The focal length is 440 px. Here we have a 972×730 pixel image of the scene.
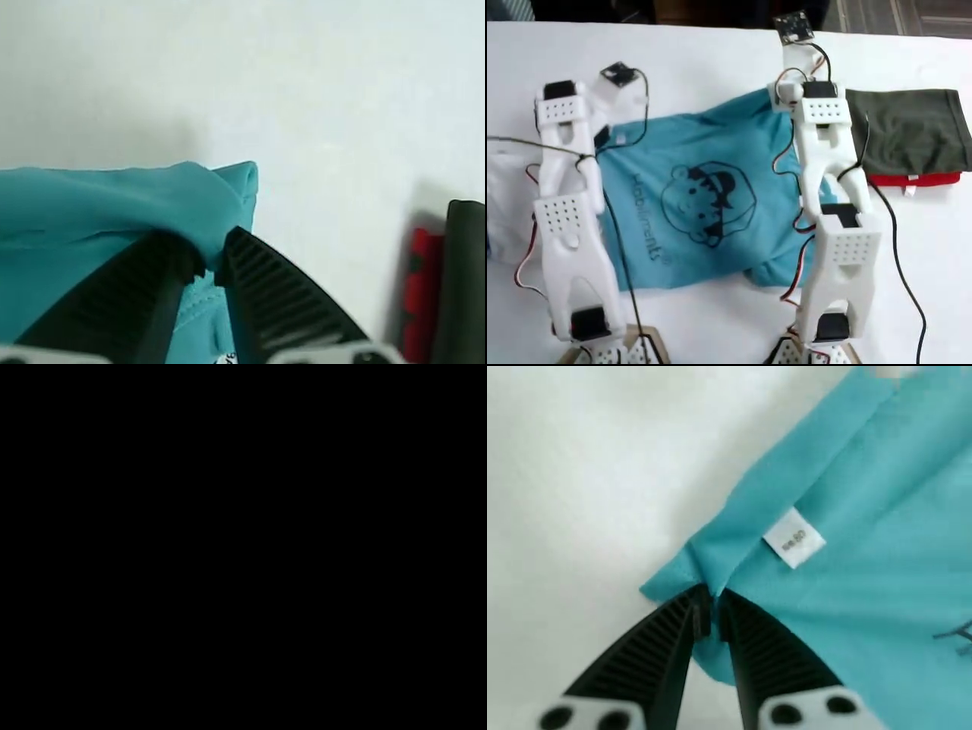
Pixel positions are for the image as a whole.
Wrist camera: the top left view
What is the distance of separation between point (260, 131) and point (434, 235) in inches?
3.42

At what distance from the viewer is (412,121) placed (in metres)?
0.211

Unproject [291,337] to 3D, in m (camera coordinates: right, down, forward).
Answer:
(0.009, 0.030, 0.088)

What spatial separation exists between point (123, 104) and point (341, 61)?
0.340 ft

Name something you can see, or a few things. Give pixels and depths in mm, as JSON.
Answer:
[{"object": "teal shirt", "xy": [33, 224], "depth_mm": 140}]

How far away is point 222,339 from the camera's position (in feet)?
0.550

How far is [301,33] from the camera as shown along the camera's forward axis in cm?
21.1

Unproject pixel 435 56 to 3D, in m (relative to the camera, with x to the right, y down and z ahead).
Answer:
(0.094, -0.061, 0.218)

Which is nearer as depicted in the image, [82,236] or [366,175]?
[82,236]

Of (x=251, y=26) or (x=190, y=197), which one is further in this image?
(x=251, y=26)

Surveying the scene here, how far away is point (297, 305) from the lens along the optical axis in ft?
0.322

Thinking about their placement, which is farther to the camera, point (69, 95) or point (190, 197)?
point (69, 95)

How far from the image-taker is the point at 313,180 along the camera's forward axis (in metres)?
0.200

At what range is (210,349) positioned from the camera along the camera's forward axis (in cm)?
16.7

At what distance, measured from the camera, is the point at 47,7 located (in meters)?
0.196

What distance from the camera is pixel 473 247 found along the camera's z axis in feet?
0.587

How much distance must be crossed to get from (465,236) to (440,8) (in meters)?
0.117
